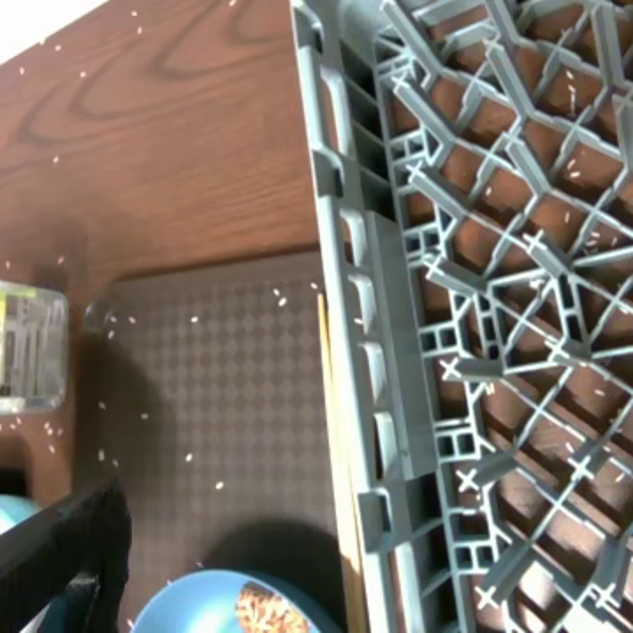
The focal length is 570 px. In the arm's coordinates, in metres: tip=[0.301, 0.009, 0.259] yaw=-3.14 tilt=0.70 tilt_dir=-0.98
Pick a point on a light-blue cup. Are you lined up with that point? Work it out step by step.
Light-blue cup: at (208, 596)
Where the gripper would land if lowered vertically: (588, 432)
Offset right in the image ≈ -0.266 m
Offset up in the image ≈ -0.128 m
Image right, in the arm's axes = (cos(yaw), sin(yaw)) = (cos(-3.14), sin(-3.14)) = (-1.000, -0.002)
Image up, in the arm's axes = (-sin(yaw), cos(yaw)) = (0.002, -1.000)
Move = offset right · image right + offset up · image up = -0.266 · (-1.000, -0.002) + (-0.128) · (0.002, -1.000) = (0.266, 0.129) m
New position = tip + move = (0.301, 0.009) + (0.266, 0.129) = (0.567, 0.138) m
Length of the move = √(0.266² + 0.129²) = 0.296 m
Lined up (within 0.02 m)? 0.296 ≥ 0.02, so no
